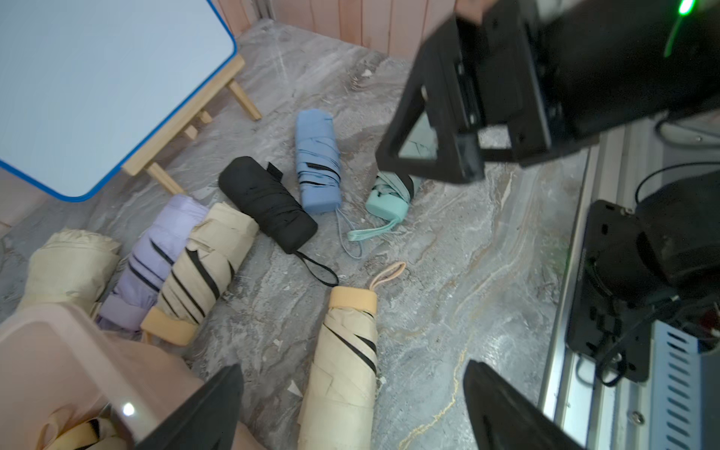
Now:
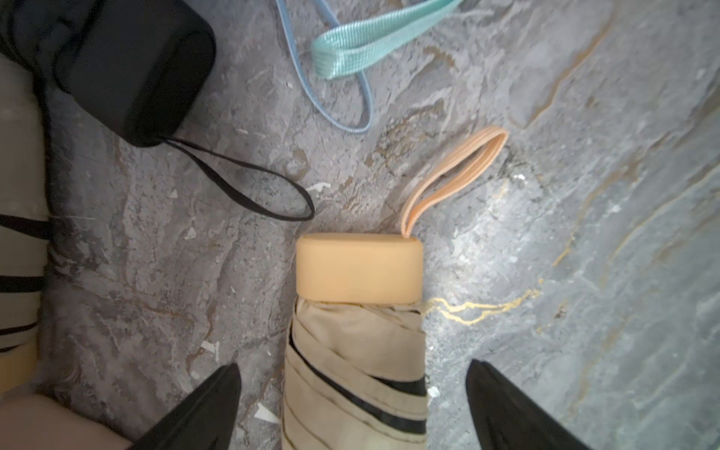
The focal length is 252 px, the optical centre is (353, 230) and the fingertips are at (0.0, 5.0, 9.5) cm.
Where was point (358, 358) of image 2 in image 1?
[349, 327]
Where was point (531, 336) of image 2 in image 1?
[427, 350]
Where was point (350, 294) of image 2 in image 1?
[351, 304]
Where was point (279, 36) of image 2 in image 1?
[336, 230]
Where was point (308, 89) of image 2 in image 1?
[343, 244]
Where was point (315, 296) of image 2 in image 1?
[337, 304]
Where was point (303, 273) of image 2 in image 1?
[333, 297]
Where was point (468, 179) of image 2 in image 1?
[393, 276]
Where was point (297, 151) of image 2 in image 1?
[335, 263]
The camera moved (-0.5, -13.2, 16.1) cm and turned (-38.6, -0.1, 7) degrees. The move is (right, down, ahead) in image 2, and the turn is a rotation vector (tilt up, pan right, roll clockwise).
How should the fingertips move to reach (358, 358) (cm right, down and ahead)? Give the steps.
Match in image 1: (349, 327)
Lens distortion: small
With the camera's turn undone = (349, 327) rotated by (38.6, 0.1, -7) degrees = (351, 150)
Parallax in y = 150 - 358 = -208 px
Pixels from centre = 150 - 230 = -80 px
Depth = (focal length × move down - pixels from centre × move ahead) / parallax = (252 × (-13.2) - (-80) × 16.1) / (-208) = (-3326.4 - (-1288)) / (-208) = -2038.4 / (-208) = 9.8 cm
Right of the camera ≈ 0.2 cm
Down from the camera ≈ 4.7 cm
Offset = (right, down, depth) - fingertips = (0.2, 4.7, 9.8) - (0.0, 5.0, 9.5) = (0.2, -0.3, 0.3) cm
Would the fingertips close on that exact spot? yes
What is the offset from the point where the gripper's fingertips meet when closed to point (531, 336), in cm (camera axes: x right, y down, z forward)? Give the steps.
Match in image 1: (427, 350)
Lens distortion: small
With the camera's turn undone = (427, 350) rotated by (38.6, 0.1, -7) degrees = (426, 162)
Parallax in y = 162 - 336 = -174 px
Pixels from centre = 162 - 230 = -68 px
Depth = (focal length × move down - pixels from centre × move ahead) / parallax = (252 × (-13.2) - (-68) × 16.1) / (-174) = (-3326.4 - (-1094.8)) / (-174) = -2231.6 / (-174) = 12.8 cm
Right of the camera ≈ 9.0 cm
Down from the camera ≈ 5.1 cm
Offset = (right, down, depth) - fingertips = (9.0, 5.1, 12.8) - (0.0, 5.0, 9.5) = (9.0, 0.1, 3.3) cm
Would the fingertips close on that exact spot? no
